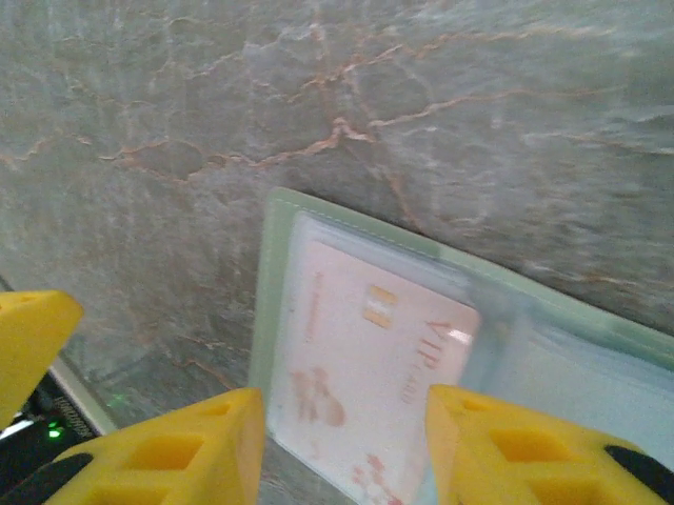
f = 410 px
Compare the depth of the point at (248, 88) and the point at (608, 383); which is closer to the camera? -> The point at (608, 383) is closest.
Is it the point at (334, 213) or the point at (608, 405) that's closer to the camera? -> The point at (608, 405), by the look of it.
Estimate how far the point at (608, 383) lies from the point at (334, 213) in the physical scene. In millimeters, please. -> Roughly 85 millimetres.
Now determine: the point at (249, 63) or the point at (36, 341), which is farther from the camera? -> It's the point at (36, 341).
